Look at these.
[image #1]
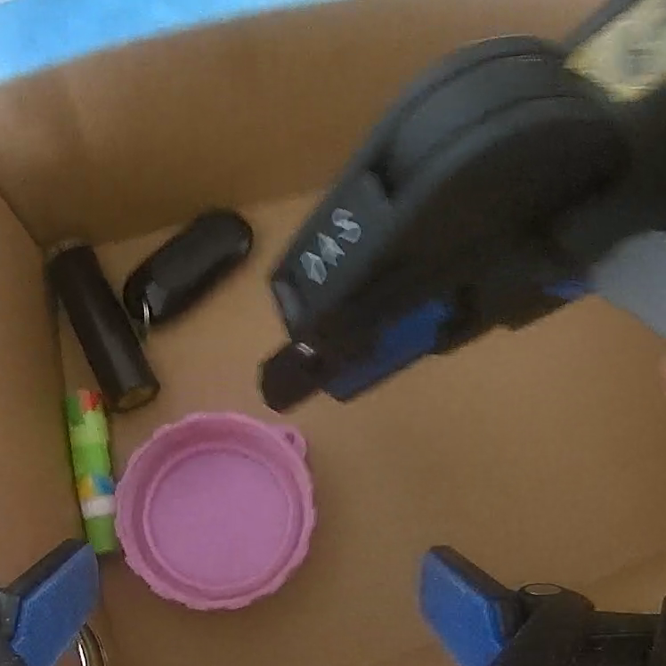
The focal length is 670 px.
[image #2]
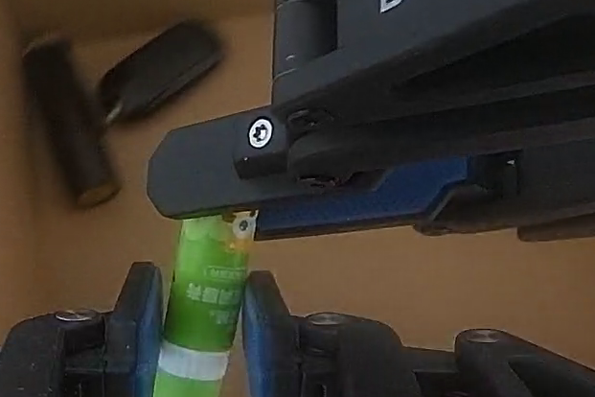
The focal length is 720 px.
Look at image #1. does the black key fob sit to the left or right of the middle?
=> Left
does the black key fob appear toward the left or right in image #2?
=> Left
